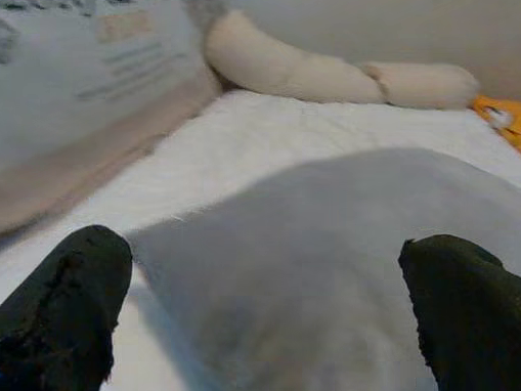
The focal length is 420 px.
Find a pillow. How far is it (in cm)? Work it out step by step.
Location: (456, 81)
Endpoints: (378, 84), (479, 87)
Apparent size = √((479 − 378)² + (87 − 84)²) = 101 px
True size ≈ 25.3 cm
Depth = focal length × true size ÷ apparent size = 420 × 25.3 ÷ 101 = 105.2 cm
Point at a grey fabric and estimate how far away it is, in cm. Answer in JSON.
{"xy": [278, 279], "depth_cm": 26.2}
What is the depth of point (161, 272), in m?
0.32
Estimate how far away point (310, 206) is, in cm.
31.4
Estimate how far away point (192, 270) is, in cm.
29.5
